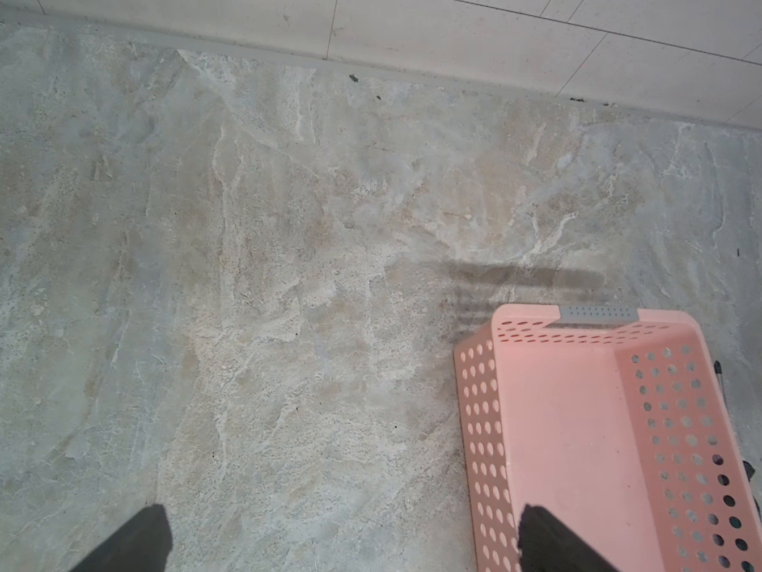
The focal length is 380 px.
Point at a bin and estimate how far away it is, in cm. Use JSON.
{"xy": [576, 429], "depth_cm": 37.4}
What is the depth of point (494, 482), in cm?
29.7
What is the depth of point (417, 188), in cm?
41.2
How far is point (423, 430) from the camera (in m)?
0.34
